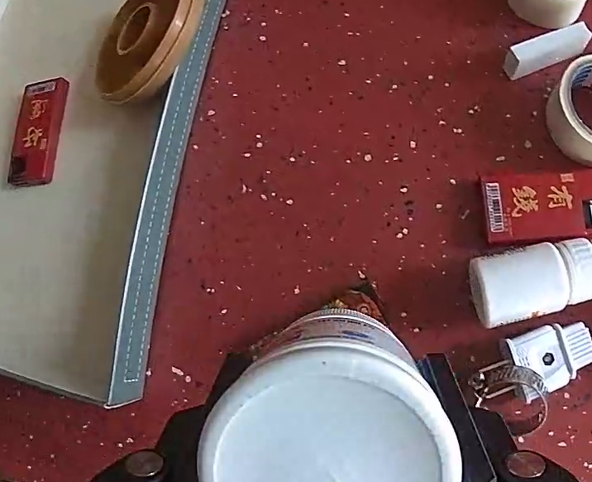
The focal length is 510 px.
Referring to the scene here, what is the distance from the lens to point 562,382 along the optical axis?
20.7 cm

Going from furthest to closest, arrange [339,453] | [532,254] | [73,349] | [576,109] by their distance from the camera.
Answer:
[73,349], [576,109], [532,254], [339,453]

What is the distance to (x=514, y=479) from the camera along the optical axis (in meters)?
0.07

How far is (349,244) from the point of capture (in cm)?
25.5

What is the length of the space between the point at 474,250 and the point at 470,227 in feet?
0.04

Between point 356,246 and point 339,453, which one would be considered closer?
point 339,453

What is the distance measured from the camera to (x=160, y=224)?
0.861ft

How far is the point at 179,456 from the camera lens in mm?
81

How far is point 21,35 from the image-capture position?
0.33 m

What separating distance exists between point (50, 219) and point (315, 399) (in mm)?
270

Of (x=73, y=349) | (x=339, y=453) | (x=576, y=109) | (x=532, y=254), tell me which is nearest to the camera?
(x=339, y=453)

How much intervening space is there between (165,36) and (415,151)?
14.1cm

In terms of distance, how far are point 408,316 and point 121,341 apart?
0.14 m

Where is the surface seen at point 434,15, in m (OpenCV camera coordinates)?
(0.078, -0.131, 0.267)

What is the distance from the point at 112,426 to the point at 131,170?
0.15 m

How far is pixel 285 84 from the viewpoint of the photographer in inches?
10.95

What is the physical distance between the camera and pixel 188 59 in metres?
0.26

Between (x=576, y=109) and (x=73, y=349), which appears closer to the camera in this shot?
(x=576, y=109)

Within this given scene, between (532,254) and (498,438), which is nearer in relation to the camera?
(498,438)

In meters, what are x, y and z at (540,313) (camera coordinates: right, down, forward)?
(0.110, 0.033, 0.210)

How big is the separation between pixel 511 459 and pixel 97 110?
29.7cm

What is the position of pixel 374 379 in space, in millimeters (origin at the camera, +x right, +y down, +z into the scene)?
(11, 19, 69)

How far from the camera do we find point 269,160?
0.27 metres
